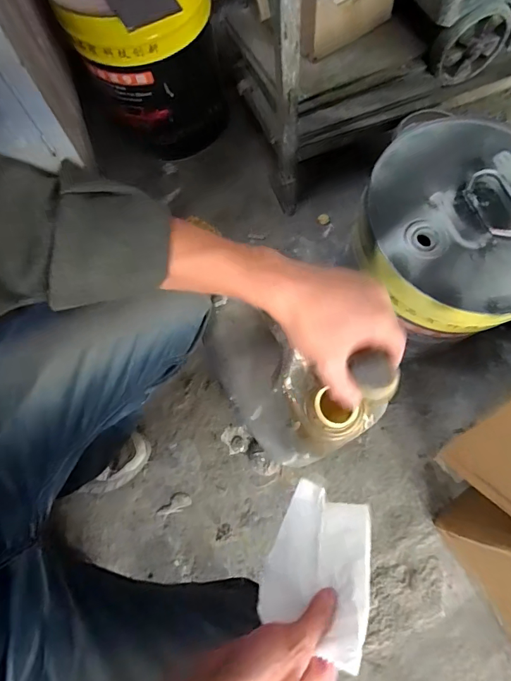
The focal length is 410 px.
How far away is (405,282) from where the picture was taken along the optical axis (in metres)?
0.466

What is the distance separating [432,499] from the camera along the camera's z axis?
0.728 metres

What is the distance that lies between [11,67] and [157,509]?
0.676m

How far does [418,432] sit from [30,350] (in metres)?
0.627

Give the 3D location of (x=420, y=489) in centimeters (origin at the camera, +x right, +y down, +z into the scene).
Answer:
(28.8, 25.6, 73.3)

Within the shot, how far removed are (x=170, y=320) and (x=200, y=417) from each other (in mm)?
362

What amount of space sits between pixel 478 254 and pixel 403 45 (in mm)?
524

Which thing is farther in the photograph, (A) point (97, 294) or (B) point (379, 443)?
(B) point (379, 443)

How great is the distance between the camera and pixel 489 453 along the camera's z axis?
48.7 cm

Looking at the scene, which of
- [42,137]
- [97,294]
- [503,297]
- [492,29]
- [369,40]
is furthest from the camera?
[369,40]

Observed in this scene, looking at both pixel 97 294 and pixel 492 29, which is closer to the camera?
pixel 97 294

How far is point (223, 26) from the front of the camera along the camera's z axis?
2.803ft

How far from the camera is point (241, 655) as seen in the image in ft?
1.076

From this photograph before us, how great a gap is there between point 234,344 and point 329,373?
0.188 meters

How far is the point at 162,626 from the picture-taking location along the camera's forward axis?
0.454 m

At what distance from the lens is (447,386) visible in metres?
0.767

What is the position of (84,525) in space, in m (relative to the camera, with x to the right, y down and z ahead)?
(-0.291, 0.313, 0.735)

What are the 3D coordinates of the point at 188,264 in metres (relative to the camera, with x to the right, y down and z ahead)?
(-0.049, -0.058, 0.302)

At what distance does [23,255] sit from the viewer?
0.887 feet

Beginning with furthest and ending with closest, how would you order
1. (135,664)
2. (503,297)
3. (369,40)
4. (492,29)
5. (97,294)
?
(369,40) > (492,29) > (503,297) > (135,664) > (97,294)

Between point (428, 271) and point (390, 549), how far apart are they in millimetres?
491

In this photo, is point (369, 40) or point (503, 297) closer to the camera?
point (503, 297)

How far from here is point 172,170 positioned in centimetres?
92.4
